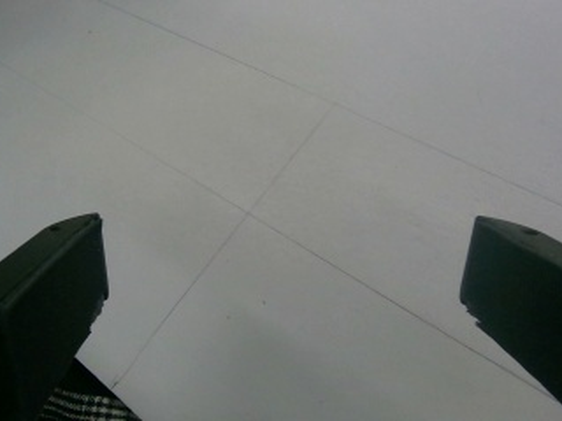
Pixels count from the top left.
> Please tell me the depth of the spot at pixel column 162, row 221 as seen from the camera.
209 mm
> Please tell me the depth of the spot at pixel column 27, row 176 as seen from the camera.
224 mm
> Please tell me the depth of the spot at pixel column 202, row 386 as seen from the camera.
172 mm
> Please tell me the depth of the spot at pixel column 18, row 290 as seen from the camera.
58 mm
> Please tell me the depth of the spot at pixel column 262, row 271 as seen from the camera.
196 mm
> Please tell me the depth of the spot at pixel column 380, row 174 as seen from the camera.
221 mm
